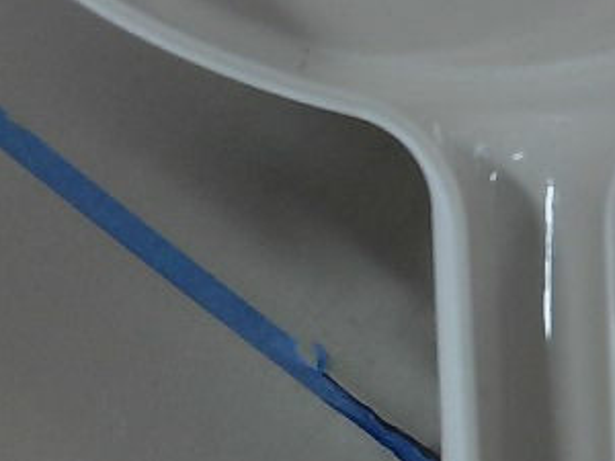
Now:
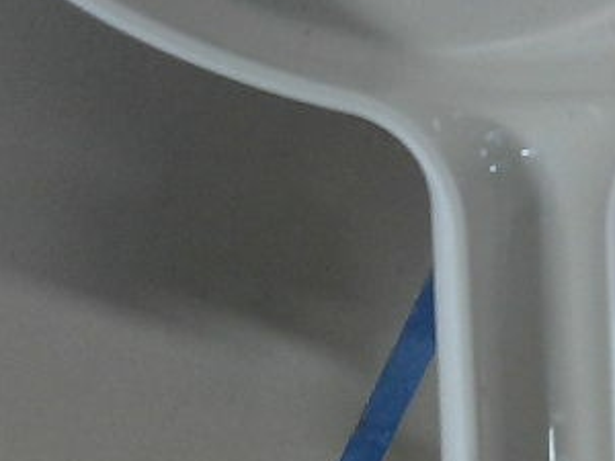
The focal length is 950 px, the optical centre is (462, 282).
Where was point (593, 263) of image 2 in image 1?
moved
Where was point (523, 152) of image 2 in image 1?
moved
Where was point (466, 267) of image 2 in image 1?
moved
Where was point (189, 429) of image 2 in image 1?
out of view
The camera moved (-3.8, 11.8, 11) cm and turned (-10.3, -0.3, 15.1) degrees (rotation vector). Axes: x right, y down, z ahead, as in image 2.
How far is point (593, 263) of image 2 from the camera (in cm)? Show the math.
In image 1: it moved, so can't triangulate
Depth by eye ≈ 14.8 cm
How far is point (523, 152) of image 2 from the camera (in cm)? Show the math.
In image 1: it moved, so can't triangulate
Depth by eye ≈ 15.0 cm
